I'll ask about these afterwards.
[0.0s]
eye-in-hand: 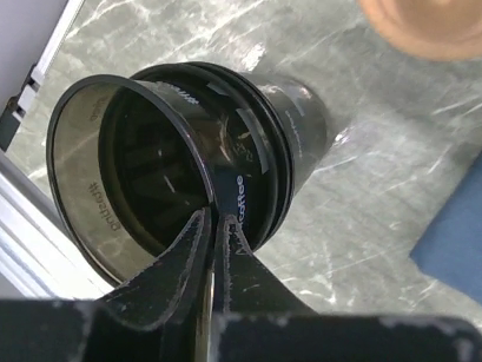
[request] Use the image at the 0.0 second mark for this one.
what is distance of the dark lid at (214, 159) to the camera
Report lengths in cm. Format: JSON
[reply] {"value_cm": 15.0}
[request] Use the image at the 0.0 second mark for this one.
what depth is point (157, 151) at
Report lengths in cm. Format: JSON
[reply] {"value_cm": 20.3}
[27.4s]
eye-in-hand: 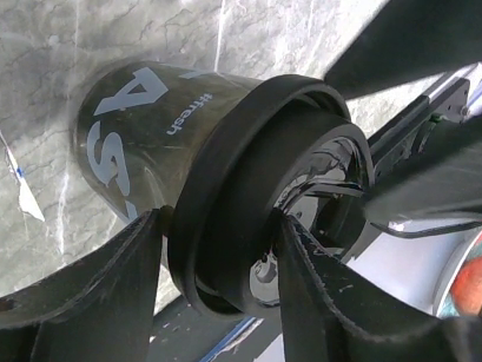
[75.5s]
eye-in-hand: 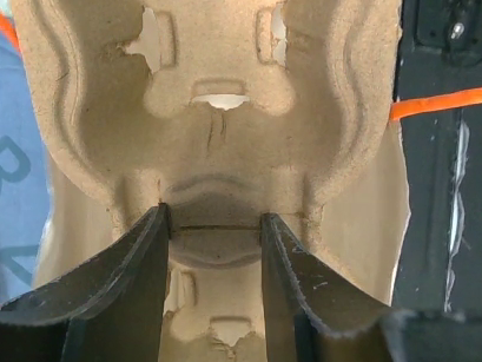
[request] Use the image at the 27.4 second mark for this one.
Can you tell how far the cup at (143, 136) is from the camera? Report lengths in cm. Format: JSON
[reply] {"value_cm": 15.1}
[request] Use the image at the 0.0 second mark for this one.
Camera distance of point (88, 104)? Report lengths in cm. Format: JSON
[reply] {"value_cm": 17.6}
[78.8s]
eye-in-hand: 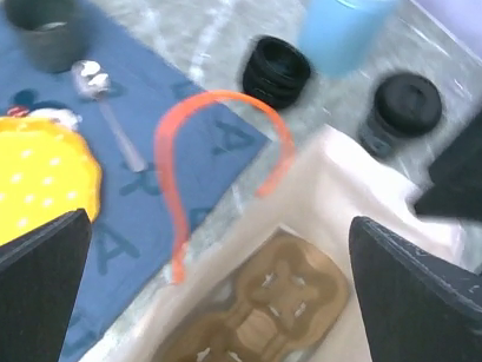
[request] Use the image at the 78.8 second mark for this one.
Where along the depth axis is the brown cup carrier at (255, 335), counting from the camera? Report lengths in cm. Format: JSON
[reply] {"value_cm": 47.6}
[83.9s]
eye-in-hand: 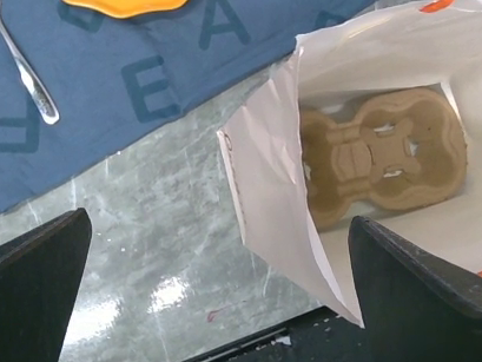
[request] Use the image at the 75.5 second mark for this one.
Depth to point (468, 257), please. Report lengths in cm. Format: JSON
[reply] {"value_cm": 41.5}
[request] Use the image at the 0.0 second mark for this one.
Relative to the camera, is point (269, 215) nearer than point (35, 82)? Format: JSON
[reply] {"value": true}
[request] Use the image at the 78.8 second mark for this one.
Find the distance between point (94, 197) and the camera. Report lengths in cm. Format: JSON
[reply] {"value_cm": 52.8}
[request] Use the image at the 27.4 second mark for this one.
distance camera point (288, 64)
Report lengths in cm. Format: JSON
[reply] {"value_cm": 28.5}
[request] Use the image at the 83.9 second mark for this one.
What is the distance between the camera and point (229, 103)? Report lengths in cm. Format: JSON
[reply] {"value_cm": 44.1}
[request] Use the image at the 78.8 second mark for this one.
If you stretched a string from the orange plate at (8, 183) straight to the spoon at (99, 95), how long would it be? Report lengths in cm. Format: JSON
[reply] {"value_cm": 15.6}
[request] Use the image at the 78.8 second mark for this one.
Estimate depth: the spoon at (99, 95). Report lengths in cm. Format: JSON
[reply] {"value_cm": 59.6}
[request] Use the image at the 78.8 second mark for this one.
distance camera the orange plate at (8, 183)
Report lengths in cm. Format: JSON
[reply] {"value_cm": 53.3}
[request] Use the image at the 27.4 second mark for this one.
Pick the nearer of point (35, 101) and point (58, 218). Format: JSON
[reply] {"value": "point (35, 101)"}
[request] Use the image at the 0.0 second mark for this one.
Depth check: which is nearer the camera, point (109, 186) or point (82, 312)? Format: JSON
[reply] {"value": "point (82, 312)"}
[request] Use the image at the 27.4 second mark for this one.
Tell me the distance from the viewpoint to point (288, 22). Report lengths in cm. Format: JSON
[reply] {"value_cm": 27.0}
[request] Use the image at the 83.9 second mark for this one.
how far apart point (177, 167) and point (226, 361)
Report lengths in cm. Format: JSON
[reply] {"value_cm": 19.0}
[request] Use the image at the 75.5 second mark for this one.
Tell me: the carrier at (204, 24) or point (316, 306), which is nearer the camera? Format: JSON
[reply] {"value": "point (316, 306)"}
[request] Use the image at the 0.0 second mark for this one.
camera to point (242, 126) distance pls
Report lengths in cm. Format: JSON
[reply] {"value_cm": 17.1}
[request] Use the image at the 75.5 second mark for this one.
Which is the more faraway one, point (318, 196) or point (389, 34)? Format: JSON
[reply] {"value": "point (318, 196)"}
